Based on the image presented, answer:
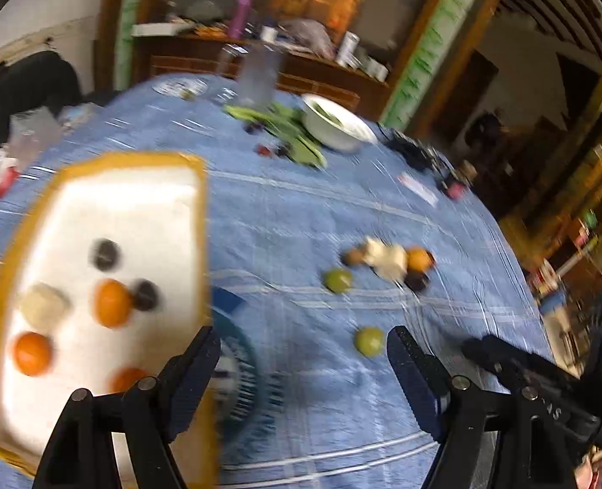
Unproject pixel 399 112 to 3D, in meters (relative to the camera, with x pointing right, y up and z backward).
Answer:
(0.532, 0.723, -1.223)

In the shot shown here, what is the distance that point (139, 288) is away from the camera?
166mm

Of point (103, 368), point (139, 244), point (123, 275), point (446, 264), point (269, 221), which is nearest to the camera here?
point (103, 368)

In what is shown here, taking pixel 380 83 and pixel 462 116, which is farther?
pixel 462 116

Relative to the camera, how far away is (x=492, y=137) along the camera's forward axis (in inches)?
94.19

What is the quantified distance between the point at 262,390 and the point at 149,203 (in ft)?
0.710

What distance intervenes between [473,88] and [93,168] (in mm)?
5286

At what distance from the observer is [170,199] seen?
0.256m

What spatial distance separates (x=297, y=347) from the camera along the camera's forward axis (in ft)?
0.648

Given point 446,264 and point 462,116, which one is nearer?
point 446,264

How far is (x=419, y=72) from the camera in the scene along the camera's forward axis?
1031 mm

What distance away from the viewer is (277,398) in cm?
16.5

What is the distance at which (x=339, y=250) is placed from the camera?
28.8 cm

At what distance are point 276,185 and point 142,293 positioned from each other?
0.211 meters

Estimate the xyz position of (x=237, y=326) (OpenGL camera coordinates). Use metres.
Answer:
(-0.050, -0.064, -0.196)

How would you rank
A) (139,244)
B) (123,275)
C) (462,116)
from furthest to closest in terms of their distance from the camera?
(462,116) > (139,244) > (123,275)

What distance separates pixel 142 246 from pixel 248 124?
0.955 ft

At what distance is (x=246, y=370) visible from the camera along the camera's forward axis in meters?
0.174

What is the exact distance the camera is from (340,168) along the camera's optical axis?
410 mm

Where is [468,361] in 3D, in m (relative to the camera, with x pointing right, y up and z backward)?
(0.194, -0.132, -0.235)

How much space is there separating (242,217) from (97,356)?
0.198m

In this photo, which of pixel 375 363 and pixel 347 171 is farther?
pixel 347 171

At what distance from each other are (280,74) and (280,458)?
3.889 feet
